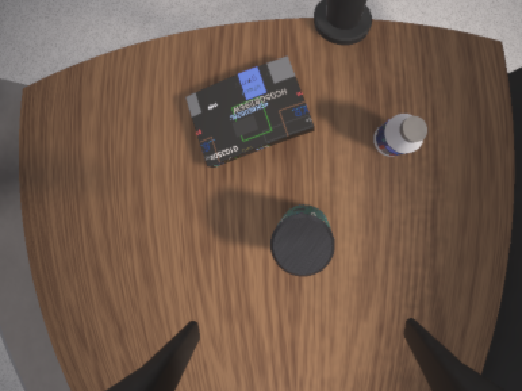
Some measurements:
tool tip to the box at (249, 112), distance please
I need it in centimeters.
32.1 centimetres
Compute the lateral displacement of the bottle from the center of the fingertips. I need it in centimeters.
right: 11.5 centimetres
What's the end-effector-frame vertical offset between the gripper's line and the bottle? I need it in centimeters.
up: 12.2 centimetres
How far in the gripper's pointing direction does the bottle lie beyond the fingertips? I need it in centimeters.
19.6 centimetres
